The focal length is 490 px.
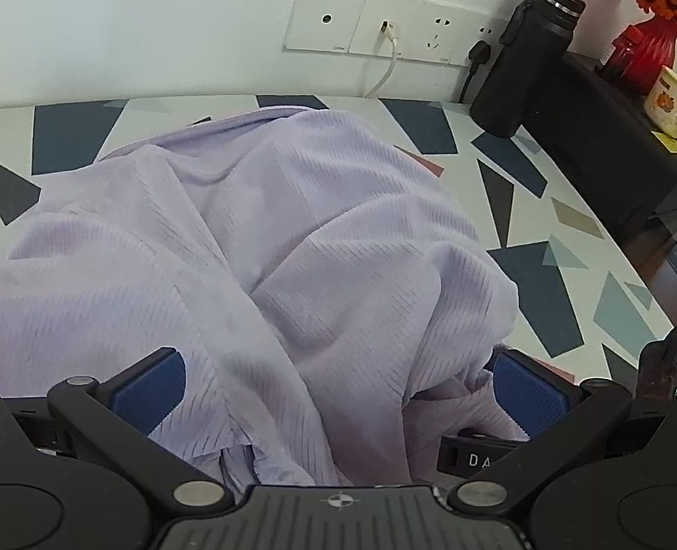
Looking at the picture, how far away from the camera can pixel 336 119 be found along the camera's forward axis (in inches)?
16.31

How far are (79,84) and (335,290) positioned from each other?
387 millimetres

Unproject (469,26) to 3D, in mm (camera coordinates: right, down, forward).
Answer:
(186, -346, 597)

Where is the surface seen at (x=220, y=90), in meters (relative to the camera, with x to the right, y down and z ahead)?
(-0.144, -0.223, 0.546)

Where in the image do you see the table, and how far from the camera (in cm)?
[539,262], 51.5 cm

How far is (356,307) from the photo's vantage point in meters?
0.31

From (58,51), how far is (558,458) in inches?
21.68

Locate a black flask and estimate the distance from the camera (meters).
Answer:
(526,61), 0.590 meters

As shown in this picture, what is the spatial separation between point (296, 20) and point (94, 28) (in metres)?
0.23

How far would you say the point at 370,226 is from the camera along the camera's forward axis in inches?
13.89

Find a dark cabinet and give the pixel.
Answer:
[623, 145]

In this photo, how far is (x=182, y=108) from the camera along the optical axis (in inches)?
20.14

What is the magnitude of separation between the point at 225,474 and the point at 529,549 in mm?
213

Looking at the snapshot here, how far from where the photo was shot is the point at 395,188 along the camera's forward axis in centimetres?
38.2

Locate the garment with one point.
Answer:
[233, 256]

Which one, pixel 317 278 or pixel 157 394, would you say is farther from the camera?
pixel 317 278

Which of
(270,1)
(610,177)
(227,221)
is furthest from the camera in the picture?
(610,177)

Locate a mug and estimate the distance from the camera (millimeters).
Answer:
[676,103], 550 millimeters

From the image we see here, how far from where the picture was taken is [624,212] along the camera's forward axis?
2.050 feet

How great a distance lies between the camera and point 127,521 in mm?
53

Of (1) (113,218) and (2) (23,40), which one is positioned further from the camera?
(2) (23,40)

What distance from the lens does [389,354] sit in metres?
0.29
